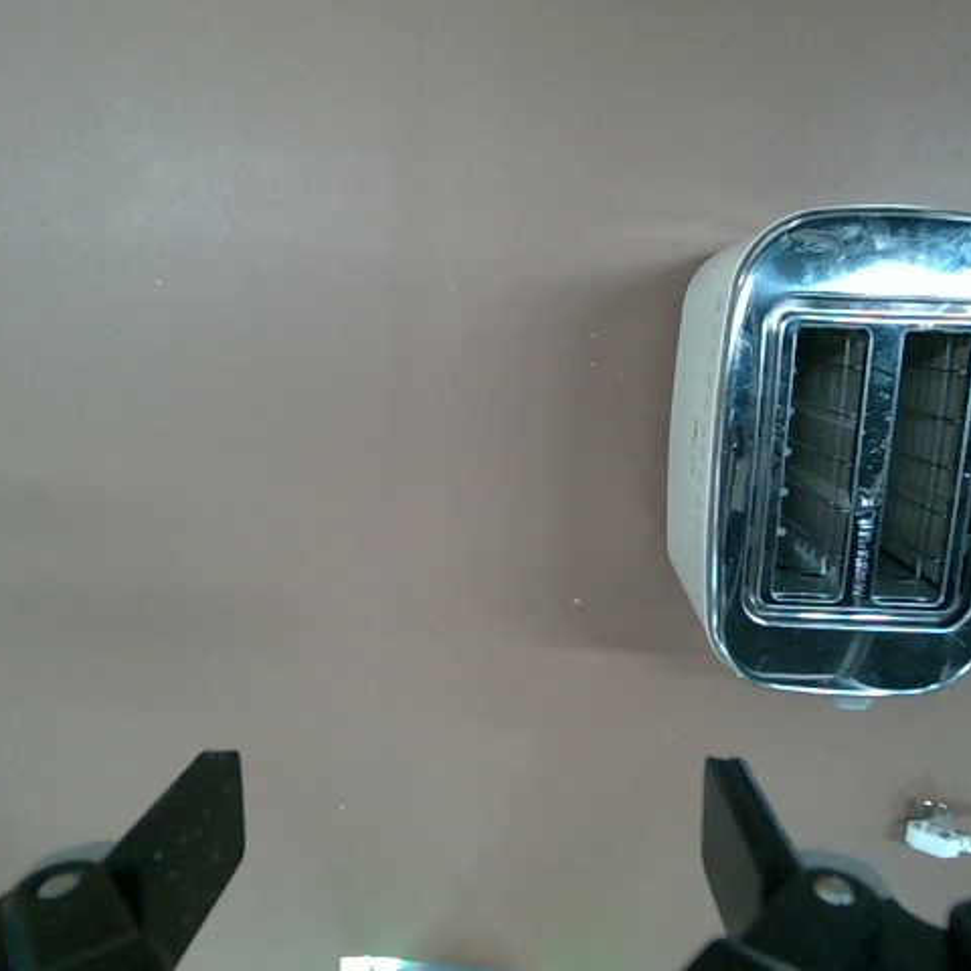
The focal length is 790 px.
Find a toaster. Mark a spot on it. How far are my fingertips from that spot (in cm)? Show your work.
Where the fingertips would meet: at (479, 774), depth ~ 16.4 cm
Toaster: at (860, 476), depth ~ 39.8 cm
Ahead = object depth - fingertip depth = 39.8 - 16.4 = 23.4 cm
Right of the fingertips ~ 17.9 cm
Down from the fingertips ~ -6.6 cm
Total distance = sqrt(ahead**2 + right**2 + down**2) = sqrt(23.4**2 + 17.9**2 + (-6.6)**2) = 30.2 cm
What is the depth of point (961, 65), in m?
0.517
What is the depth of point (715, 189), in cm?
53.5
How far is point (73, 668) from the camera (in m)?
0.615
